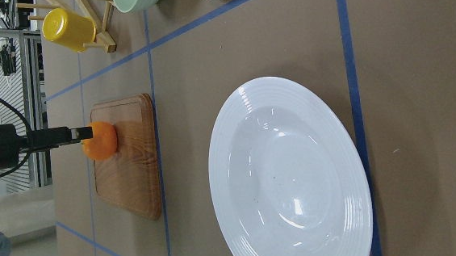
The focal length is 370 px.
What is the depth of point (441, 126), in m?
0.275
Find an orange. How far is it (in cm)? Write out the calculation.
Location: (99, 147)
Endpoints: (99, 121), (99, 160)
Size in pixels = 160 - 121 = 39 px
Physical size ≈ 7.4 cm
Distance = focal length × physical size / size in pixels = 370 × 7.4 / 39 = 70.2 cm
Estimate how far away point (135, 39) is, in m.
0.682
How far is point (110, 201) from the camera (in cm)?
77.1
